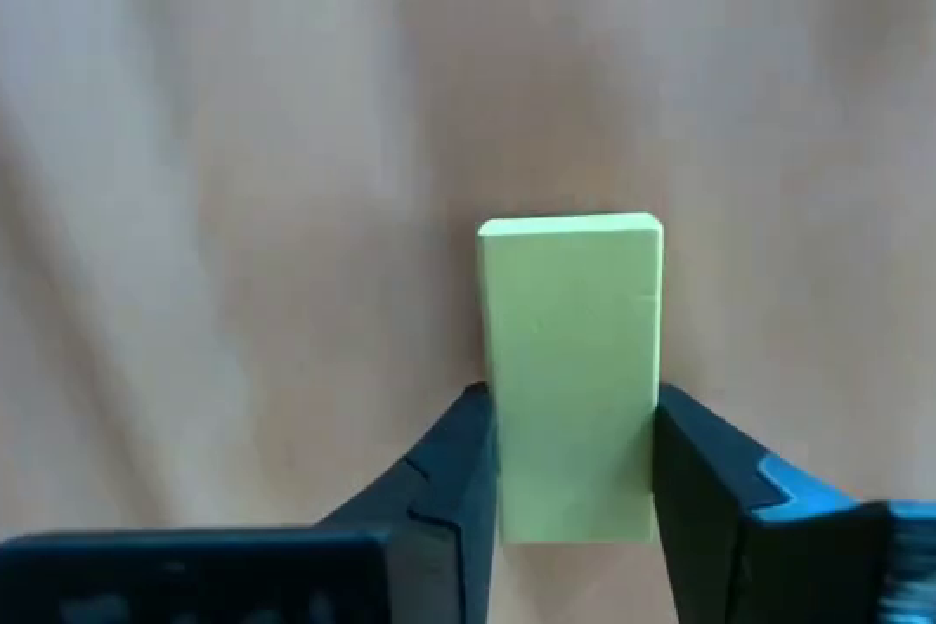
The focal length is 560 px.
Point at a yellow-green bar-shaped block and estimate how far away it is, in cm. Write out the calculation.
Location: (569, 267)
Edges: (491, 377), (657, 377)
Span in pixels = 657 - 491 = 166 px
Real span ~ 2.9 cm
Depth = focal length * real span / span in pixels = 560 * 2.9 / 166 = 9.8 cm
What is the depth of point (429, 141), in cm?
10.2
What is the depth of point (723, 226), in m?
0.098
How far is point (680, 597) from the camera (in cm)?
8.4
